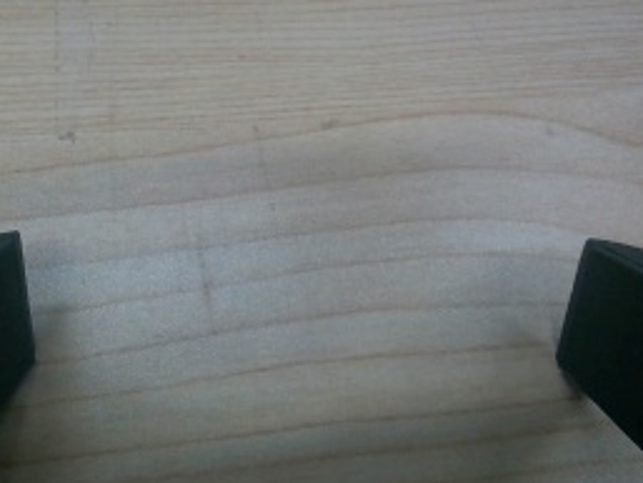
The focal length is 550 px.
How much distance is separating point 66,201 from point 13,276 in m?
0.034

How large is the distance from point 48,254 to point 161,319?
2.7 cm

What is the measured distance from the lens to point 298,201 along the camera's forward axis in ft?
0.369

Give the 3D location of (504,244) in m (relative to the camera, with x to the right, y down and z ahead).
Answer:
(0.036, 0.000, 0.114)

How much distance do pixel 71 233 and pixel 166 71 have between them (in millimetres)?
45

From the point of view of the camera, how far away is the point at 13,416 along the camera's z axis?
0.088 meters

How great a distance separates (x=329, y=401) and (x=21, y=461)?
5.3cm

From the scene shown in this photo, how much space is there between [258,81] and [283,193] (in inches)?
1.18

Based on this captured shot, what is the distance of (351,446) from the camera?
0.094 m

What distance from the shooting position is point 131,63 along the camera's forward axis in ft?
0.400

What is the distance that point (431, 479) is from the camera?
0.094 meters

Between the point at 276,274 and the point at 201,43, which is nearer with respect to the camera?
the point at 276,274

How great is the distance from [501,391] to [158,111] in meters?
0.089

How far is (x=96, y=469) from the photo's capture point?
0.284 feet

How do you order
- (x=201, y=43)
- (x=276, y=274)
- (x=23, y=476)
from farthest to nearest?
1. (x=201, y=43)
2. (x=276, y=274)
3. (x=23, y=476)

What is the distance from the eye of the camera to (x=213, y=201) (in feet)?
0.361

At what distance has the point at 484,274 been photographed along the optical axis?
0.111 m

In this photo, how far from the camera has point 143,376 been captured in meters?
0.094

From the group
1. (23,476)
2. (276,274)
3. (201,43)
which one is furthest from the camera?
(201,43)

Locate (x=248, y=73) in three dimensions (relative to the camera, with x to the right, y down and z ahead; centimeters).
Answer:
(-1.7, -3.9, 12.5)

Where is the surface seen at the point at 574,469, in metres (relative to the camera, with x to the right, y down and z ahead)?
(0.042, 0.038, 0.098)

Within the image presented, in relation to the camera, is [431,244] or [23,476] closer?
[23,476]

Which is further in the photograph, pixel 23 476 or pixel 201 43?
pixel 201 43
